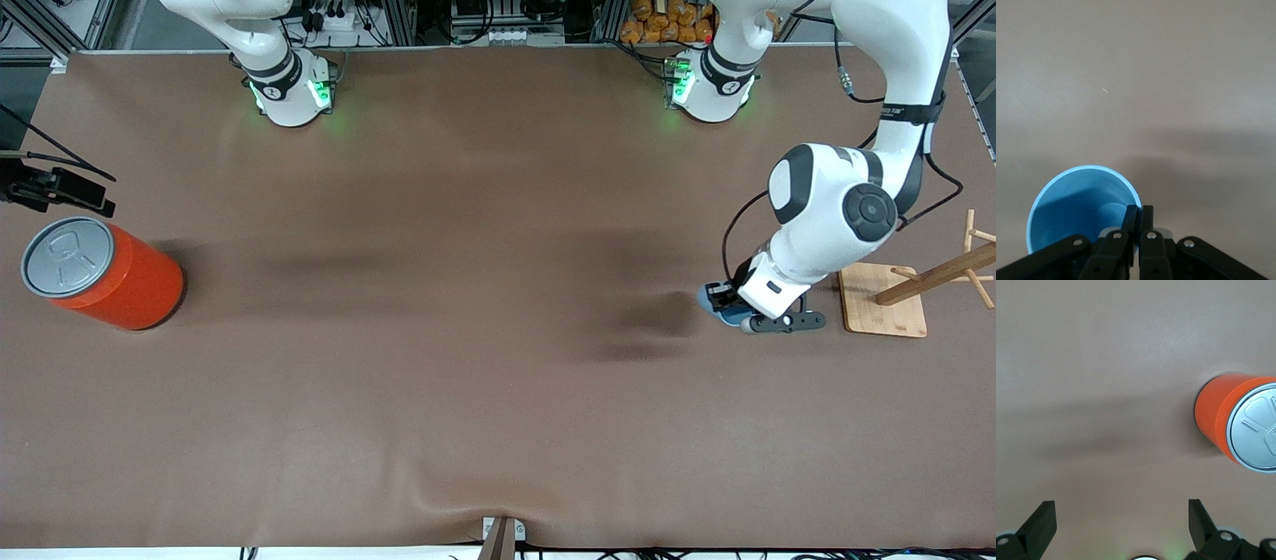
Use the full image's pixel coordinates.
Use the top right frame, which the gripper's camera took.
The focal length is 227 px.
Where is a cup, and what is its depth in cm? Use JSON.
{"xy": [1077, 204], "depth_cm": 19.0}
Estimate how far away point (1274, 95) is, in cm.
31.5
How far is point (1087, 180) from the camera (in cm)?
18.0
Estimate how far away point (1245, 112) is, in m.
0.313
